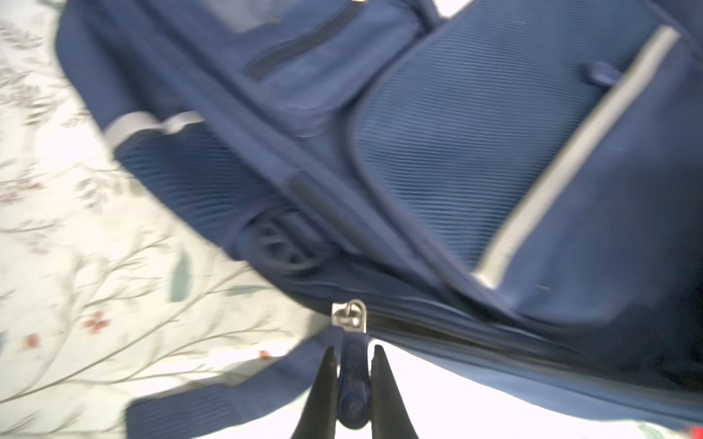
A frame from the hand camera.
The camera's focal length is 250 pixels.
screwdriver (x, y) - Not in the image
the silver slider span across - 1.3 centimetres
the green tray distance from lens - Not in this picture
